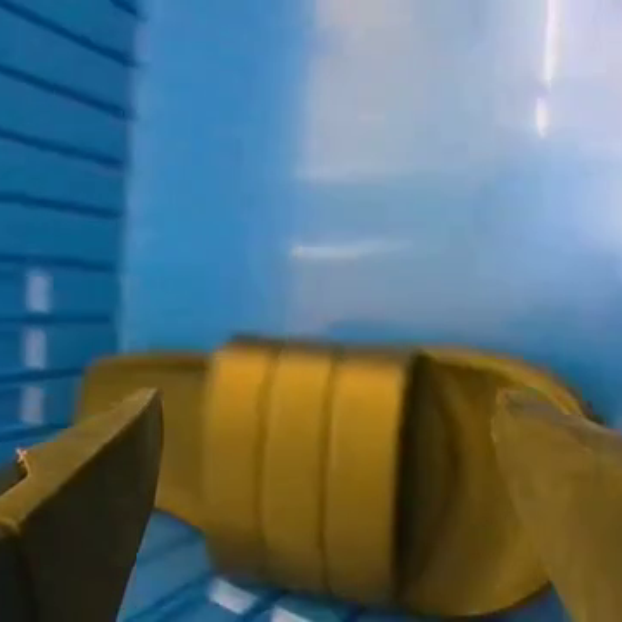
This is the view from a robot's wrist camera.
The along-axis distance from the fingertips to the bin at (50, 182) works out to 0.210m.
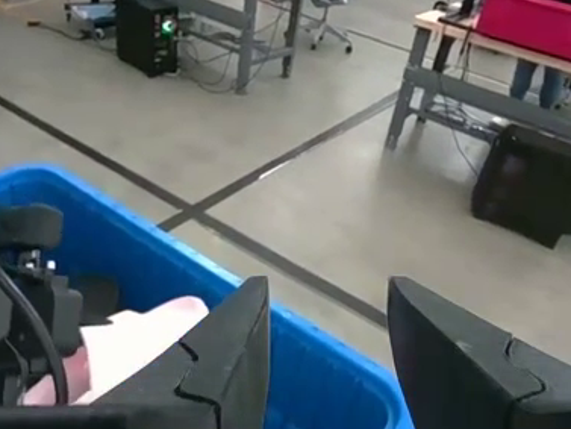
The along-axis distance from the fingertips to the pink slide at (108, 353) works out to 0.230m.
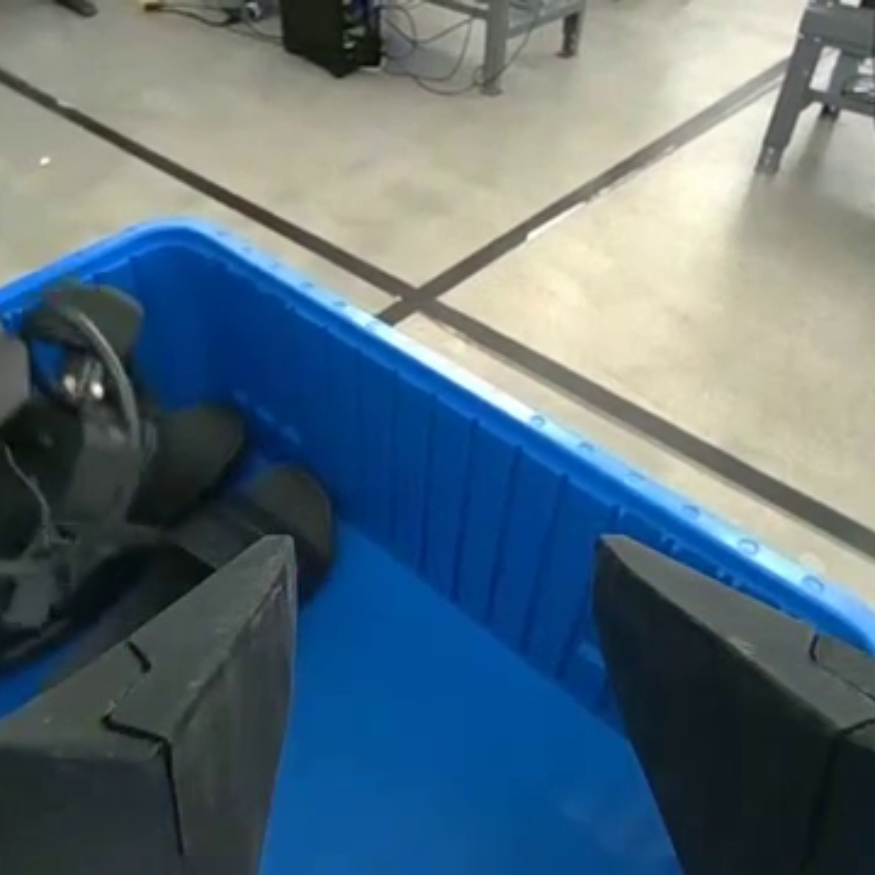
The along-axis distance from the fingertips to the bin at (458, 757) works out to 0.308m.
